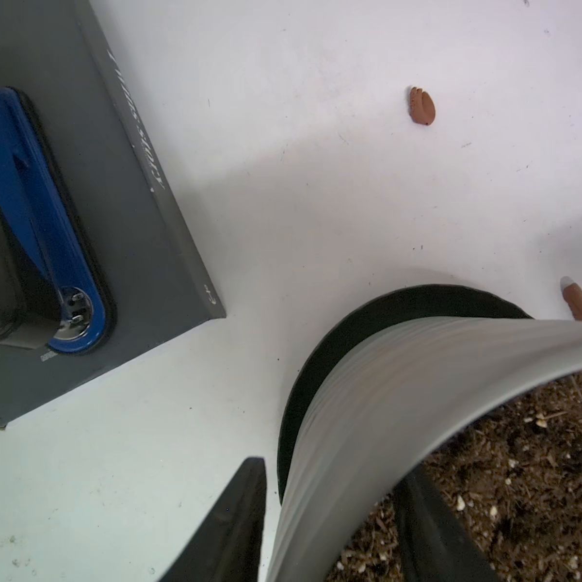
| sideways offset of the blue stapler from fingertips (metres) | left 0.137 |
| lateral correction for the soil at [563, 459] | right |
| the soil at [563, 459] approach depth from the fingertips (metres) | 0.031 |
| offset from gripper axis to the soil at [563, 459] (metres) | right 0.099 / down 0.037 |
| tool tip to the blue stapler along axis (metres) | 0.068 |
